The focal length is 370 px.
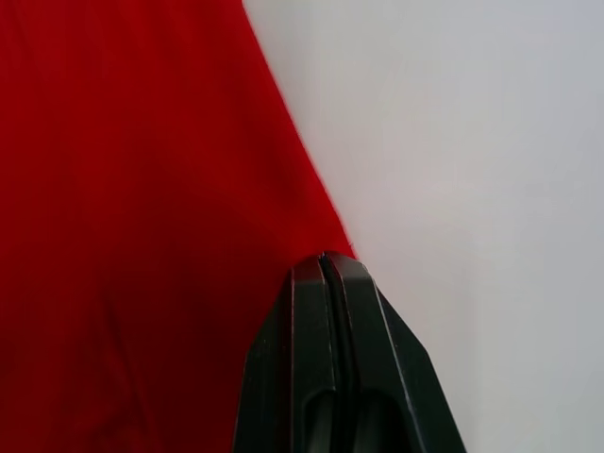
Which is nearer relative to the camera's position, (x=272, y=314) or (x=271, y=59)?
(x=272, y=314)

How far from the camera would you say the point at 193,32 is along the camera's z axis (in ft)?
0.354

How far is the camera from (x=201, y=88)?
107mm

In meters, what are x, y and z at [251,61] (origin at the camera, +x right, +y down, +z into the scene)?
(-0.015, -0.047, 0.108)

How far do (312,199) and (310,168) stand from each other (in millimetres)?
10

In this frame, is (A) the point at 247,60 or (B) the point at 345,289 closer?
(B) the point at 345,289

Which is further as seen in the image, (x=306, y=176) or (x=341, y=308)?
(x=306, y=176)

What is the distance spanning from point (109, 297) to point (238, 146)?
0.052 metres

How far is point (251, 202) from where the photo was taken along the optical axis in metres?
0.100

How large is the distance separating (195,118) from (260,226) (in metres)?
0.037

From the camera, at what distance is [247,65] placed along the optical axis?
10.8cm

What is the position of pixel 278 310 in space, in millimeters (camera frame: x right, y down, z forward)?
(-4, 16, 70)

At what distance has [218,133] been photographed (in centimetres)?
10.4

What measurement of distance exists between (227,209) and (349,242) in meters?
0.035

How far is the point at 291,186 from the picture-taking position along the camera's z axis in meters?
0.101

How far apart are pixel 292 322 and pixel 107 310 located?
5.7cm

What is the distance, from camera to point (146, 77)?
0.353 ft

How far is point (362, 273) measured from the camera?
73 millimetres

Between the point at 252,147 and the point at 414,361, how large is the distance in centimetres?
7.0

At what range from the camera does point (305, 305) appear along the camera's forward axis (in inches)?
2.63

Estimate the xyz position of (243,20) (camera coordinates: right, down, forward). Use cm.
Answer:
(-1.8, -6.1, 11.0)
